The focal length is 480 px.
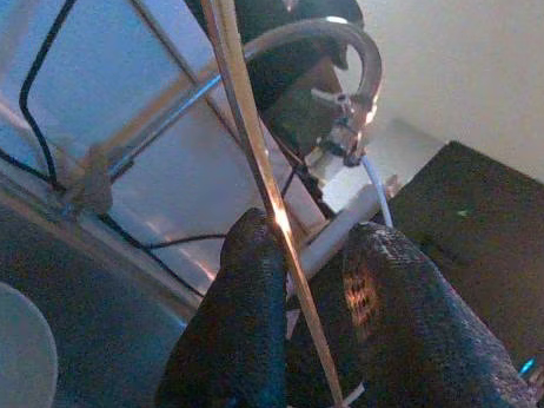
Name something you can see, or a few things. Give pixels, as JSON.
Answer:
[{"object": "handle", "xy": [249, 132]}]

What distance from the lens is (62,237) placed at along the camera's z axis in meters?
0.47

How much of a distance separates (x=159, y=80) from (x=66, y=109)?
4.03 inches

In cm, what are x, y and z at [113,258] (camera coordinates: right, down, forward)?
(-18.2, 6.4, 53.7)

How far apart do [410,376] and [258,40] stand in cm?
47.2

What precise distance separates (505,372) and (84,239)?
1.639ft

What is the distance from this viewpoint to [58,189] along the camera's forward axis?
0.49 meters

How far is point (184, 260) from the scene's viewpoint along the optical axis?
2.281 feet

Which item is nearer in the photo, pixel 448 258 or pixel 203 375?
pixel 203 375

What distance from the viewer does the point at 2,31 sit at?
0.42 meters

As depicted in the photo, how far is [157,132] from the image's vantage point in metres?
0.49

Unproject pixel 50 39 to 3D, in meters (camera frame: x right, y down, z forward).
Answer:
(-0.175, -0.129, 0.369)

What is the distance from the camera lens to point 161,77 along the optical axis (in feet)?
1.72

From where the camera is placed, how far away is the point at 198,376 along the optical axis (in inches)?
2.48

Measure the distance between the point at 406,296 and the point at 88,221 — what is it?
529mm

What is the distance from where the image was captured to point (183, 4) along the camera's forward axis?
0.48m

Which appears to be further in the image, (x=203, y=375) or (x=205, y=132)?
(x=205, y=132)

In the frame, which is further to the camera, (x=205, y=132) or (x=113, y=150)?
(x=205, y=132)
